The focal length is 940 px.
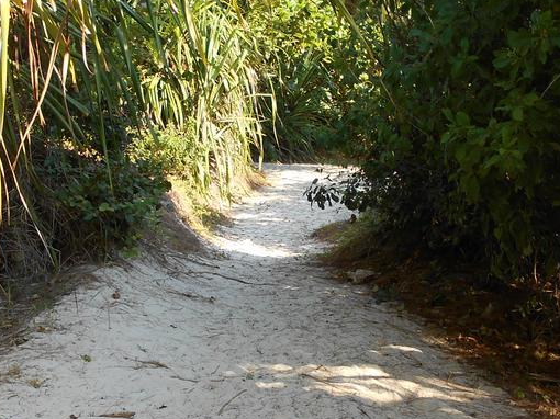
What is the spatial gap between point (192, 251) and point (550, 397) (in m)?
2.84

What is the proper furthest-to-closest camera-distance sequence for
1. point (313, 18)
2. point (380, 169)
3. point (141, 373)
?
point (313, 18) → point (380, 169) → point (141, 373)

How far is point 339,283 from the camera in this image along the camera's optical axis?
17.3 feet

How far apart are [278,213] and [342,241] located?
6.67ft

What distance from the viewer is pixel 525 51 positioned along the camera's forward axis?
9.95ft

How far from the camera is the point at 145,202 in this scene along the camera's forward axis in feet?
16.2

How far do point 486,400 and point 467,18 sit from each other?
1.37 m

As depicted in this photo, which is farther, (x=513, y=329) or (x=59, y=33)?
(x=513, y=329)

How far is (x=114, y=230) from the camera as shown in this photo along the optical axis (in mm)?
4827

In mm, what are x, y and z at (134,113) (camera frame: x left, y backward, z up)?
(861, -5486, 567)

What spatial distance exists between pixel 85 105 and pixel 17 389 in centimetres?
180

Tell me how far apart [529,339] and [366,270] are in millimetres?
1457

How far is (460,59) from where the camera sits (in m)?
3.29

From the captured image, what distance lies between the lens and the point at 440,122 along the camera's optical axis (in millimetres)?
3782

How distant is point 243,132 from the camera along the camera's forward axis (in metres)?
9.48

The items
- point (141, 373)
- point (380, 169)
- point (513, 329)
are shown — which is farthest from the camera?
point (380, 169)

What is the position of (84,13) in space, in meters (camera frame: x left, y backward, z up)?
(0.54, -2.55, 0.54)

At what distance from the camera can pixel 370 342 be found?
158 inches

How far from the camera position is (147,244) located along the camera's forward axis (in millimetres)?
5326

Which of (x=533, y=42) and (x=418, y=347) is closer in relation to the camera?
(x=533, y=42)

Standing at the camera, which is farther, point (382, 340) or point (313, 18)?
point (313, 18)

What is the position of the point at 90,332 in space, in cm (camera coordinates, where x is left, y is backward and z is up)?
(79, -385, -51)

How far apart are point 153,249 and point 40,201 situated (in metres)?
0.92
